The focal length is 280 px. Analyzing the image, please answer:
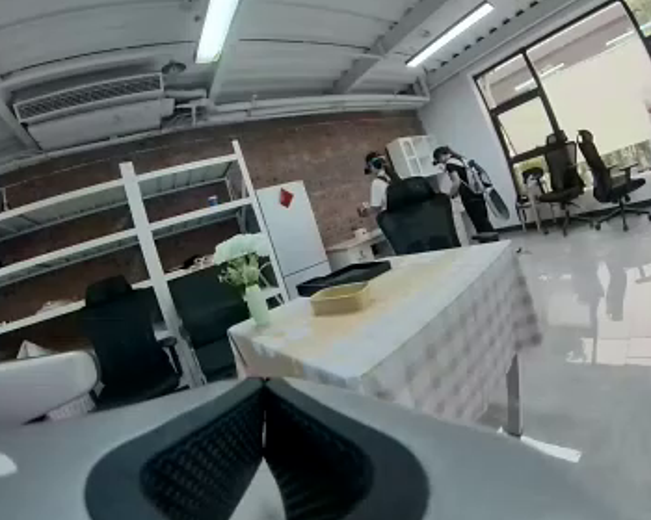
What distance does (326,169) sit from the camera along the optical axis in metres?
3.515

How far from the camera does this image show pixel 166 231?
7.463 feet

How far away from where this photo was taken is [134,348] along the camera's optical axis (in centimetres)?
154.4

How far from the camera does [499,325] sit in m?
0.753

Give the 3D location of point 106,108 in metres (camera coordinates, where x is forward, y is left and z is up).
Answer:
(1.716, 1.792, 1.286)

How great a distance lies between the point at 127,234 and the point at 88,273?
80.9 centimetres

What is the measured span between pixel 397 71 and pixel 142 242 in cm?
412.4

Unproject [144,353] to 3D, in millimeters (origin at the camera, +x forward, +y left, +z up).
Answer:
(1565, 1167, -644)

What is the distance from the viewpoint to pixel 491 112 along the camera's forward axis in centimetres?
394.8

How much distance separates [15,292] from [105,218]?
114.2 centimetres

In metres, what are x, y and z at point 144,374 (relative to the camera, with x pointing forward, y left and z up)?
(1.516, 1.140, -0.768)

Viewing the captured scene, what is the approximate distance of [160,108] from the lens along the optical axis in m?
2.067

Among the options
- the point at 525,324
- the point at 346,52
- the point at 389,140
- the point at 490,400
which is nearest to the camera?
the point at 490,400

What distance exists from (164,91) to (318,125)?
6.676 ft

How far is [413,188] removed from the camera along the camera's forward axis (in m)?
1.873

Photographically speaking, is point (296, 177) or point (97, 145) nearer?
point (97, 145)

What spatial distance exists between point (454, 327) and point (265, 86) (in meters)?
3.404

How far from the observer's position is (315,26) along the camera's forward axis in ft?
7.277

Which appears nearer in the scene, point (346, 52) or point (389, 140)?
point (346, 52)

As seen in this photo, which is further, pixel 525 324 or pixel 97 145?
pixel 97 145

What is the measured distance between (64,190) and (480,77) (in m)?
5.752

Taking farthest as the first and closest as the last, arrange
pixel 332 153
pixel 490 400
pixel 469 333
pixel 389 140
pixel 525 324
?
pixel 389 140, pixel 332 153, pixel 525 324, pixel 490 400, pixel 469 333

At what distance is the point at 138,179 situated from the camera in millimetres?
1830
